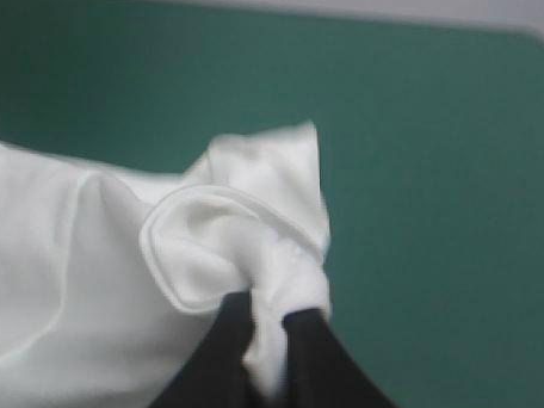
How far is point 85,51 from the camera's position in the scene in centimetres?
56.1

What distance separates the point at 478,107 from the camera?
569mm

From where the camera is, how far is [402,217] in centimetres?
50.8

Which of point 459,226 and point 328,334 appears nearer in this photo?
point 328,334

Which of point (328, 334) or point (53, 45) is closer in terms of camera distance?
point (328, 334)

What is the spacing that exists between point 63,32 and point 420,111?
35.3 cm

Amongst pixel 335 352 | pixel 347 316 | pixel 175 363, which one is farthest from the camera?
pixel 347 316

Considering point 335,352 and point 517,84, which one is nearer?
point 335,352

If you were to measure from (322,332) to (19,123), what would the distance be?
0.489 metres

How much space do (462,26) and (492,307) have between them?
0.995ft

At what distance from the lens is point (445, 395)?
0.443m

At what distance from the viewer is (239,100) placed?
54.9cm

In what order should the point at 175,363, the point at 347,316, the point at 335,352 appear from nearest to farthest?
the point at 335,352
the point at 175,363
the point at 347,316

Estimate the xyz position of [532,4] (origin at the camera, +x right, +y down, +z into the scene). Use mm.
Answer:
(281, -216, 641)

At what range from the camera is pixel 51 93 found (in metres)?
0.537

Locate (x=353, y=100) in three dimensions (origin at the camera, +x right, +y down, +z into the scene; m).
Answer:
(0.078, -0.098, 0.558)

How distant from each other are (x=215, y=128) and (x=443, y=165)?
8.21 inches

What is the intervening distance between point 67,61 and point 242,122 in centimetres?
17.9

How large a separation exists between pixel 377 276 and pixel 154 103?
0.253 meters

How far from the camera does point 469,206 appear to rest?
0.519 m

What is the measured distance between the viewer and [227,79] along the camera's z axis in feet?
1.833

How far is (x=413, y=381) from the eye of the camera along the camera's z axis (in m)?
0.449

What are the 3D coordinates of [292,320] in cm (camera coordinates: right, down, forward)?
(0.4, 2.1, 10.5)
